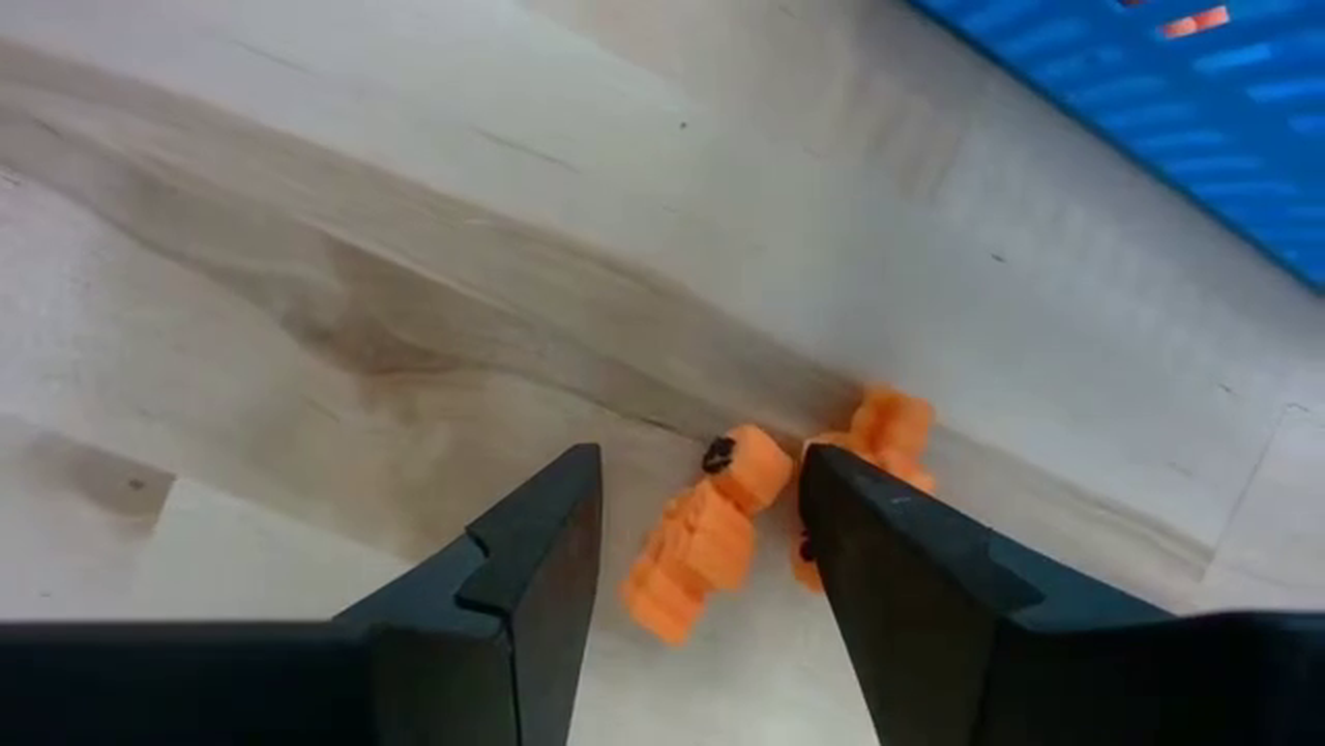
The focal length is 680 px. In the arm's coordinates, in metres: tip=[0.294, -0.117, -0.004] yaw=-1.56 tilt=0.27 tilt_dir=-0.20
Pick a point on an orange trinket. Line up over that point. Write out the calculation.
Orange trinket: at (702, 543)
Where the gripper would land: (722, 483)
Gap right in the picture ≈ -0.004 m
Gap up in the picture ≈ -0.007 m
Picture right, in the arm's axes = (cos(yaw), sin(yaw)) = (cos(-1.56), sin(-1.56)) = (0.011, -1.000)
Picture up, in the arm's axes = (-sin(yaw), cos(yaw)) = (1.000, 0.011)
Move = gap right × picture right + gap up × picture up = -0.004 × (0.011, -1.000) + (-0.007) × (1.000, 0.011) = (-0.007, 0.004) m
New position = tip + move = (0.294, -0.117) + (-0.007, 0.004) = (0.287, -0.113) m
Length of the move = √((-0.007)² + 0.004²) = 0.008 m
Lined up before the move (within 0.02 m)? 0.008 < 0.02, so yes
